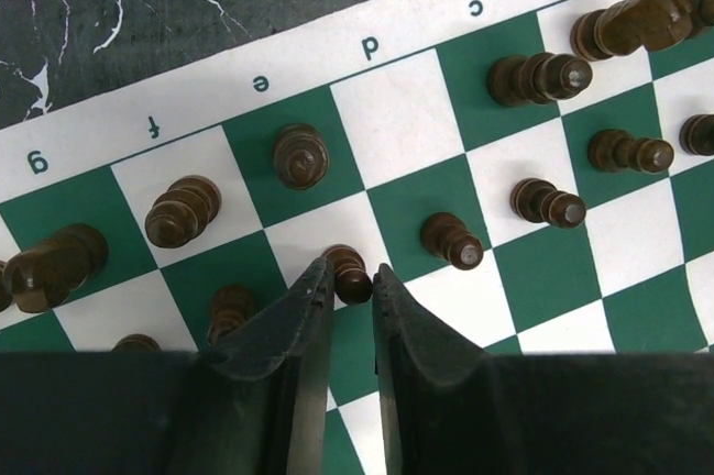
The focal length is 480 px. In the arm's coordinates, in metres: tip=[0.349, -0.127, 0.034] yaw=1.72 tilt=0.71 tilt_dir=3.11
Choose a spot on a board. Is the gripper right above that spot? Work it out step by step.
Board: pixel (683, 274)
Where the gripper would land: (351, 272)
Error right in the picture ~ 0.137 m
Error up in the picture ~ -0.012 m
Picture right, in the arm's axes = (cos(yaw), sin(yaw)) = (cos(1.72), sin(1.72)) = (-0.149, 0.989)
Picture up, in the arm's axes = (-sin(yaw), cos(yaw)) = (-0.989, -0.149)
Move = error right * picture right + error up * picture up = 0.137 * (-0.149, 0.989) + (-0.012) * (-0.989, -0.149) = (-0.009, 0.137) m
New position = tip + move = (0.349, -0.127) + (-0.009, 0.137) = (0.340, 0.010) m
Distance to move = sqrt((-0.009)**2 + 0.137**2) = 0.137 m
Lined up (within 0.02 m)? 0.137 >= 0.02, so no
